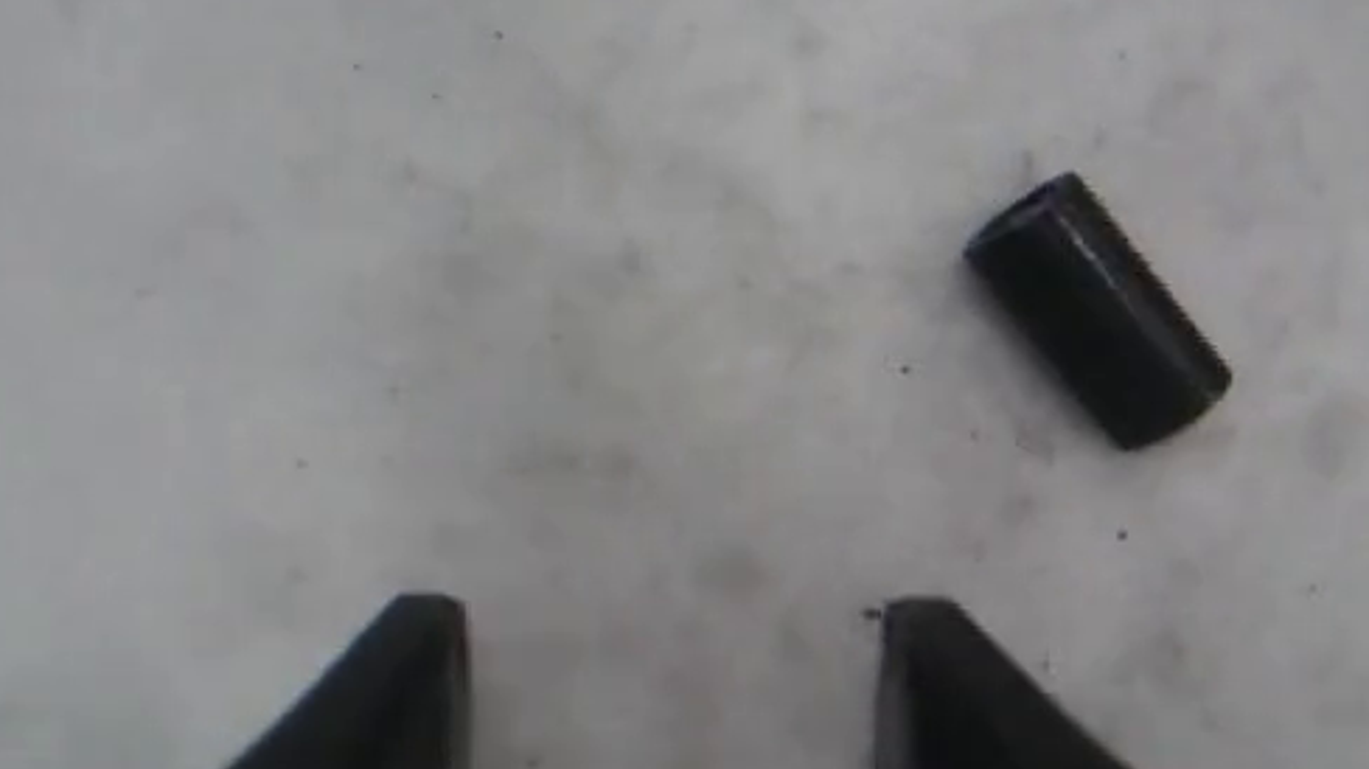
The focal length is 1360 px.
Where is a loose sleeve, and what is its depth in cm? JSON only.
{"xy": [1095, 307], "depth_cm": 17.5}
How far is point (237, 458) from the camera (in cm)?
18.3
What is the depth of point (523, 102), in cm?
18.5
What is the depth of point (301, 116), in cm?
18.3
